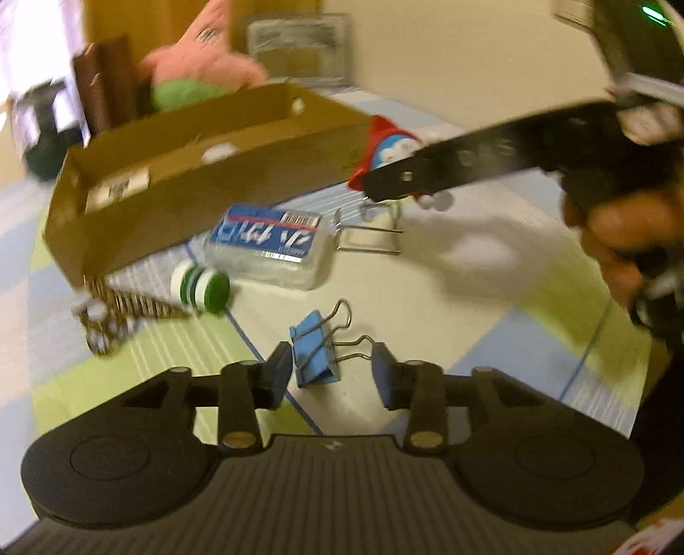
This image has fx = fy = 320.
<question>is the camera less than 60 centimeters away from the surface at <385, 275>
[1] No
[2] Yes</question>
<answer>2</answer>
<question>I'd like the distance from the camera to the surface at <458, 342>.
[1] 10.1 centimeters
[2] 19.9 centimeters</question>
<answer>2</answer>
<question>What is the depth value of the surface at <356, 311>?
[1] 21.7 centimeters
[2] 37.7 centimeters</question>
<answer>1</answer>
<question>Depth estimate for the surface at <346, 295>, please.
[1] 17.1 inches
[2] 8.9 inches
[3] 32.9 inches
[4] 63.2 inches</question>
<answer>2</answer>
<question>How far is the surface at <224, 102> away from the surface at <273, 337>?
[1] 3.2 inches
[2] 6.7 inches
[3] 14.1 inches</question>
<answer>3</answer>
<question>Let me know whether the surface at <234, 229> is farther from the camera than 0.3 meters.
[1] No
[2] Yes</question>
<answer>1</answer>
